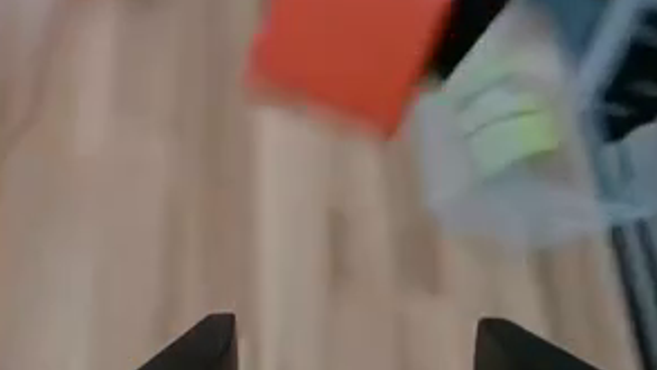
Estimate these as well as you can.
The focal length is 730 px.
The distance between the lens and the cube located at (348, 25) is 13 centimeters.
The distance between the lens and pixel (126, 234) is 35 centimeters.
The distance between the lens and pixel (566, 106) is 63 centimeters.
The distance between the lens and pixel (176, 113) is 40 centimeters.
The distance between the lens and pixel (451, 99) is 52 centimeters.
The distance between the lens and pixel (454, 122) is 51 centimeters.
